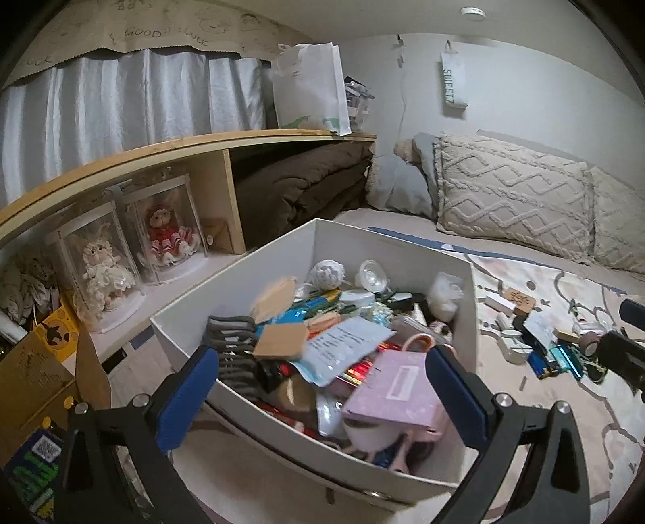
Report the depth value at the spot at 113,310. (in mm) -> ~348 millimetres
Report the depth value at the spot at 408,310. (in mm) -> ~308 millimetres
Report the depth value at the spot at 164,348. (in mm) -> ~183 millimetres
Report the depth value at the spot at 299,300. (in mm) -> ~377 millimetres
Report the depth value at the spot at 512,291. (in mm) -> ~405 millimetres
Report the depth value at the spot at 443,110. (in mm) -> ~936 millimetres
